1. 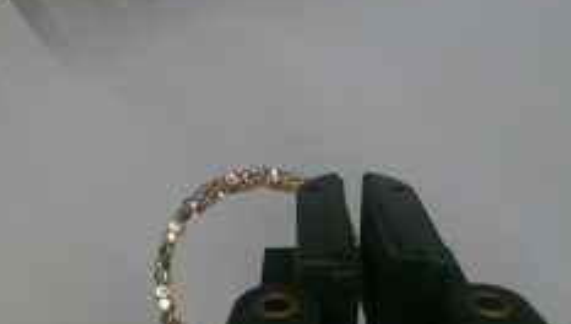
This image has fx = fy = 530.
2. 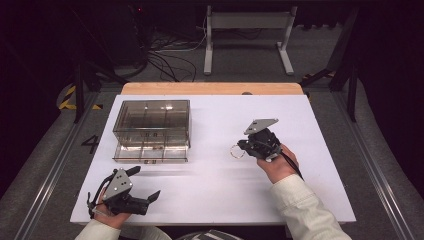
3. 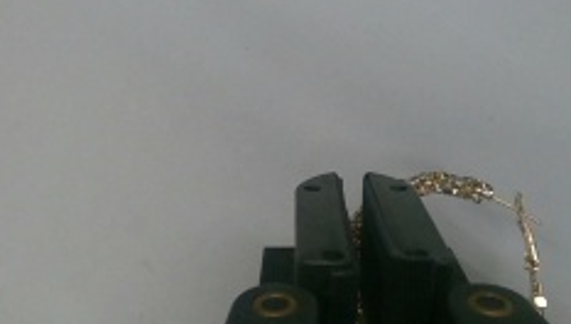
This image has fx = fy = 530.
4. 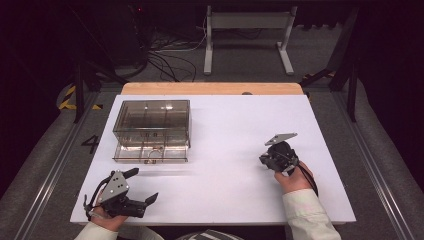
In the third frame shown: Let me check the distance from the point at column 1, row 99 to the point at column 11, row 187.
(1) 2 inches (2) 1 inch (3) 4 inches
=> 2
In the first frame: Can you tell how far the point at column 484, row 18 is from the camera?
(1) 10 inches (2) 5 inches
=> 1
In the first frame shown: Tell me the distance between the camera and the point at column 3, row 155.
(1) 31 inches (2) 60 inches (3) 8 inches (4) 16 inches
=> 3
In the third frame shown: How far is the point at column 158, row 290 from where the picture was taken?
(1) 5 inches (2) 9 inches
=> 1
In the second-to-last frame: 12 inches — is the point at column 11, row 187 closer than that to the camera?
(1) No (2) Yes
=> 2
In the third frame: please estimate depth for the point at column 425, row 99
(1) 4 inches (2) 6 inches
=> 2
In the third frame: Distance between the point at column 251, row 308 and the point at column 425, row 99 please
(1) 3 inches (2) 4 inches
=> 2
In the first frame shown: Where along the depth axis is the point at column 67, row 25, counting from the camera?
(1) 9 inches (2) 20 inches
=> 1
